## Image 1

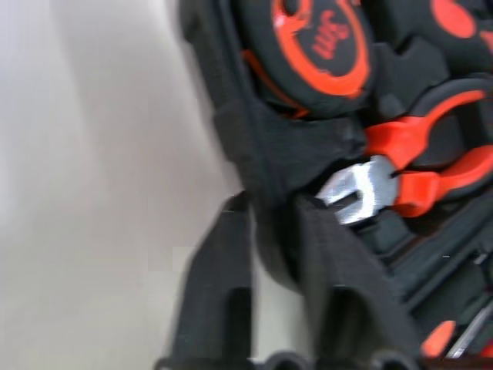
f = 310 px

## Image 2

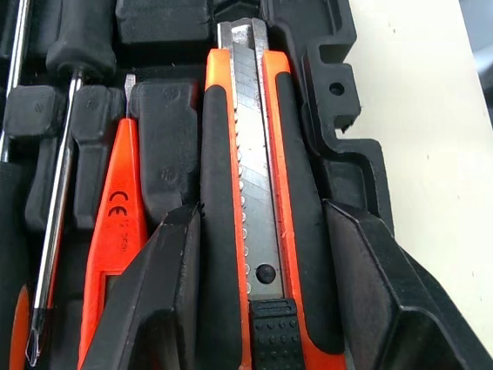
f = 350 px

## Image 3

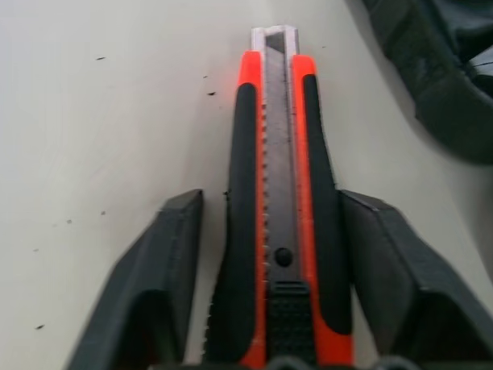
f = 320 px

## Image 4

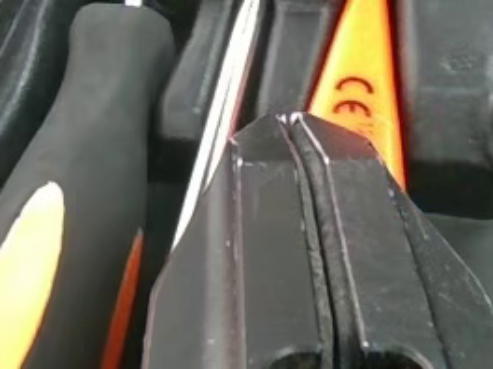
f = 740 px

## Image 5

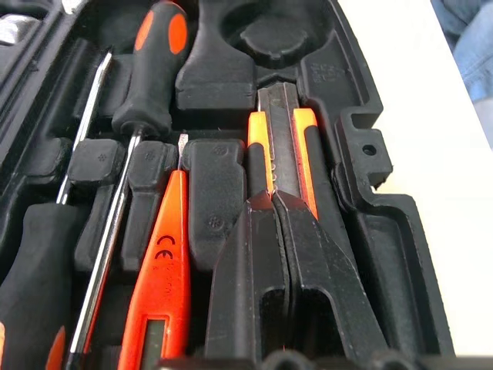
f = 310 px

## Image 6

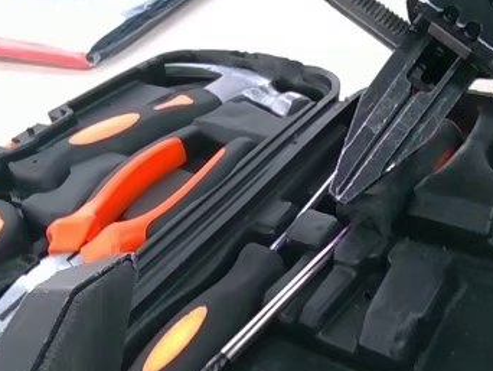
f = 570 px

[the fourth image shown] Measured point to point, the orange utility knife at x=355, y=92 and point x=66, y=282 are 5.2 cm apart.
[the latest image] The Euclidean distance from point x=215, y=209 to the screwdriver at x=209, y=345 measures 6.8 cm.
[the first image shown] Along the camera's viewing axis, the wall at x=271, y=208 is 9.4 cm out.
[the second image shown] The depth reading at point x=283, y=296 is 8.5 cm.
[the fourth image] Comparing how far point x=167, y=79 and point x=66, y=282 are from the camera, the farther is point x=167, y=79.
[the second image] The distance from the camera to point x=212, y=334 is 7.6 cm.
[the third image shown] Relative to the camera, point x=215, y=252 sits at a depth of 9.2 cm.
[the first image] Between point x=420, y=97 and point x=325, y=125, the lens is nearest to point x=325, y=125.
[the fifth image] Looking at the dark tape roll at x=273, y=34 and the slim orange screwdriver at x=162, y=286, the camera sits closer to the slim orange screwdriver.
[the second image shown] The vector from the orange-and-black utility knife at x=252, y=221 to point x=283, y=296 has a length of 2.1 cm.
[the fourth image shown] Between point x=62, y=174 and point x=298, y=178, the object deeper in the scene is point x=62, y=174.
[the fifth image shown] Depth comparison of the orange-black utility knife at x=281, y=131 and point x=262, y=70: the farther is point x=262, y=70.
